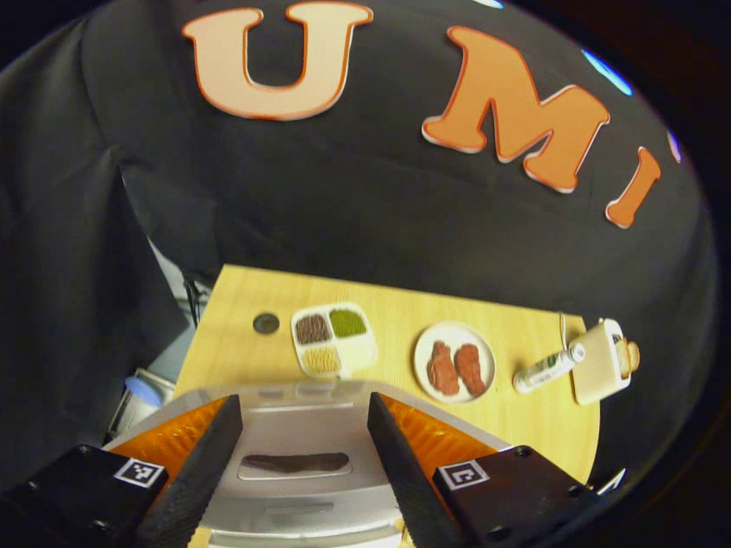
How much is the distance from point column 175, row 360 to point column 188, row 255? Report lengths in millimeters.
About 669 mm apart.

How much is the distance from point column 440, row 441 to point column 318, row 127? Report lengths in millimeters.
About 442 mm apart.

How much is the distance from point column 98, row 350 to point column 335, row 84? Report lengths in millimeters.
About 922 mm apart.

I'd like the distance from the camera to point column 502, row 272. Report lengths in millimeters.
647 mm or so.

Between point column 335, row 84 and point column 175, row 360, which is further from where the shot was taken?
point column 175, row 360

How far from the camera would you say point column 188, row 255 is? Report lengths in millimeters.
It's roughly 770 mm from the lens.

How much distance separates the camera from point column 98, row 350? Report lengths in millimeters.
I'd estimate 476 mm.

